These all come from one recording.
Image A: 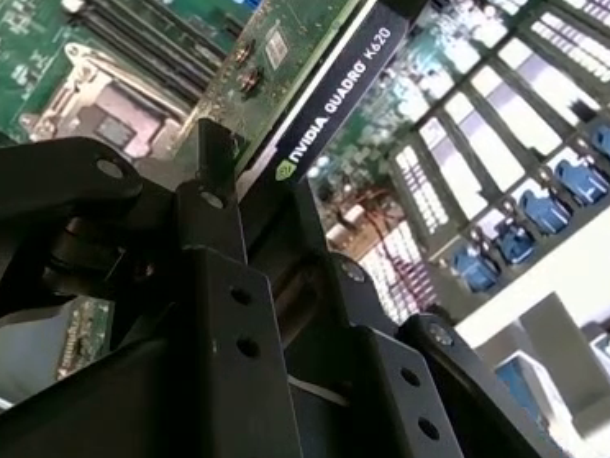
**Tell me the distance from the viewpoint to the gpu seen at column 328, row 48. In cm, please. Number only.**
12.8

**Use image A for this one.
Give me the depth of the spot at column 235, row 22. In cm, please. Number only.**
35.2

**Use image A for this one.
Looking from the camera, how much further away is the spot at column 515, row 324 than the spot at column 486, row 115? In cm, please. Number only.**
15.3

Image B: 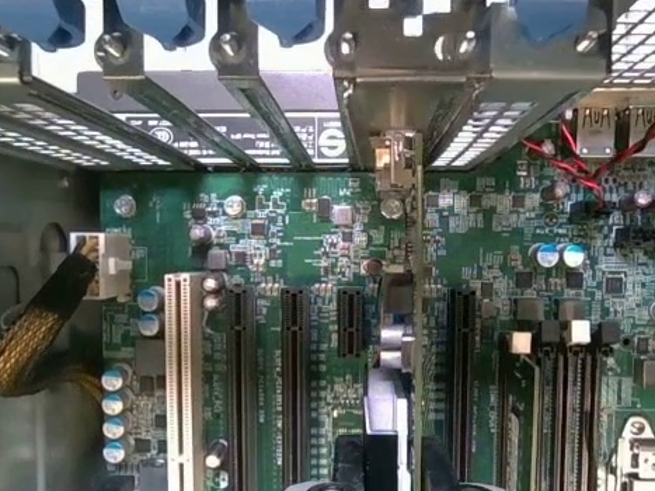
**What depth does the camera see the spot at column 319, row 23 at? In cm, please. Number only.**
9.0

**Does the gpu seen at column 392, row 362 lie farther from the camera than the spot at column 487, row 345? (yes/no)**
no

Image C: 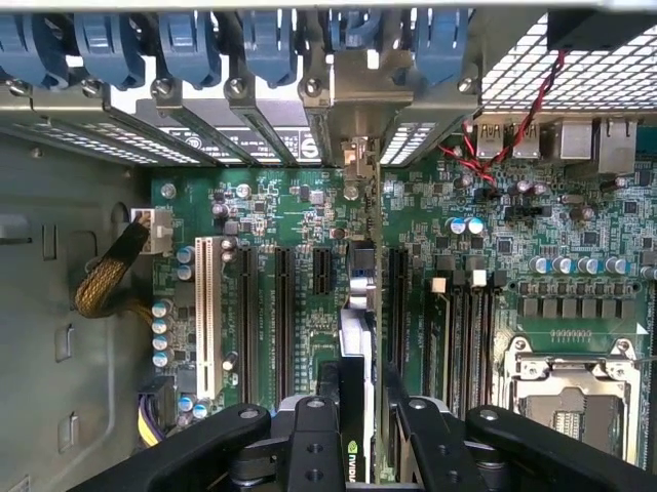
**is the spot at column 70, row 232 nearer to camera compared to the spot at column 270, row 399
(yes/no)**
yes

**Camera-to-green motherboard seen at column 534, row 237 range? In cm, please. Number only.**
21.5

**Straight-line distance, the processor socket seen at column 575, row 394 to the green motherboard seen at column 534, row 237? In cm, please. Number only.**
8.9

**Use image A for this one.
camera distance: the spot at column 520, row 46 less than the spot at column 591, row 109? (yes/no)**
no

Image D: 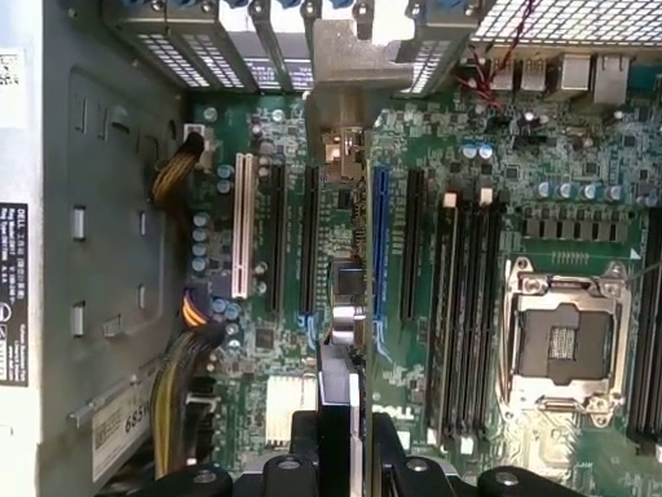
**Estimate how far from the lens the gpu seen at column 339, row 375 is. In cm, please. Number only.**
15.2

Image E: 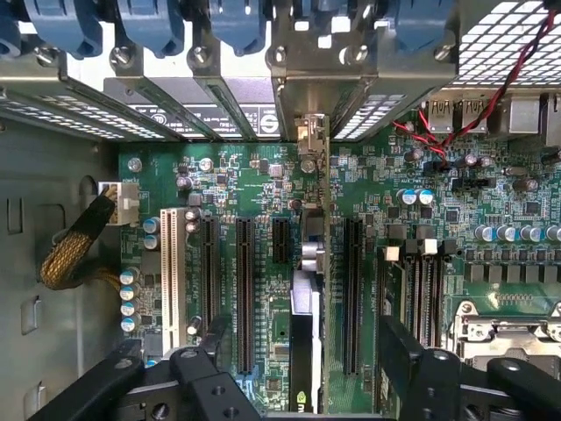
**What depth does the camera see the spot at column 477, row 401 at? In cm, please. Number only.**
9.1

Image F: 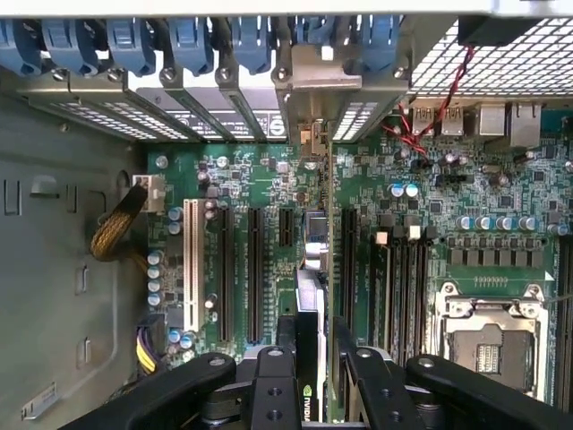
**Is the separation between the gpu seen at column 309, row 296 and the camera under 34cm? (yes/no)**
yes

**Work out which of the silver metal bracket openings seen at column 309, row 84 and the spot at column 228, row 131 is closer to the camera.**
silver metal bracket openings seen at column 309, row 84

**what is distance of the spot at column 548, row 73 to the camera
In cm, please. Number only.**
15.9

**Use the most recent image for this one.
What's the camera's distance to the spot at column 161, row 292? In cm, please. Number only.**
23.7

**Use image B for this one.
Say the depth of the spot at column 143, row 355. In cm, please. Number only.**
20.5

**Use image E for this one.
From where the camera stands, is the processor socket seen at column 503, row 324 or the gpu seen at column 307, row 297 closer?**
gpu

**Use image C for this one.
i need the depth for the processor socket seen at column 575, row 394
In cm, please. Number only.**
21.8

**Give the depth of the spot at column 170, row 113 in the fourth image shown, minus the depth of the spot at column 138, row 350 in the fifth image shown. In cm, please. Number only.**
9.1

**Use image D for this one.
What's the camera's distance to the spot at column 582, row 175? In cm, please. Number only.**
30.9

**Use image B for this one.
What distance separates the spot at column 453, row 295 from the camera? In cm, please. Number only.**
19.8

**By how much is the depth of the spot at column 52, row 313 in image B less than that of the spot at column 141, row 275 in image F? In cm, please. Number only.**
9.6

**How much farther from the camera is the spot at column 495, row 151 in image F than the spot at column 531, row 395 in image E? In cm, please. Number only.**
13.9

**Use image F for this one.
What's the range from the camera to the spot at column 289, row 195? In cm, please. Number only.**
23.4

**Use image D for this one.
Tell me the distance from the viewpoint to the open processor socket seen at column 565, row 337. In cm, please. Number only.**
31.2

